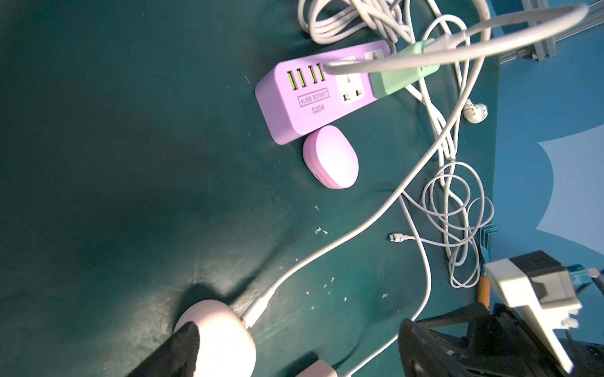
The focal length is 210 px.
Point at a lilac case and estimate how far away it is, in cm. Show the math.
Position in the image: (329, 156)
Endpoints: (311, 172), (351, 146)
Size in pixels = sqrt((351 - 311)^2 + (172 - 146)^2) = 48 px
True size: about 4.5 cm
Distance = focal length * true size / size in pixels = 210 * 4.5 / 48 = 19.7 cm
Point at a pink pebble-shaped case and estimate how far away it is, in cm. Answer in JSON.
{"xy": [215, 336], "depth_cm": 12.9}
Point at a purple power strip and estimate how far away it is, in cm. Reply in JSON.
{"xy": [304, 101], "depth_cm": 15.7}
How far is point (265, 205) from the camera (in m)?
0.176
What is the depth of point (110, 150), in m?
0.120
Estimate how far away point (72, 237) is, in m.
0.111
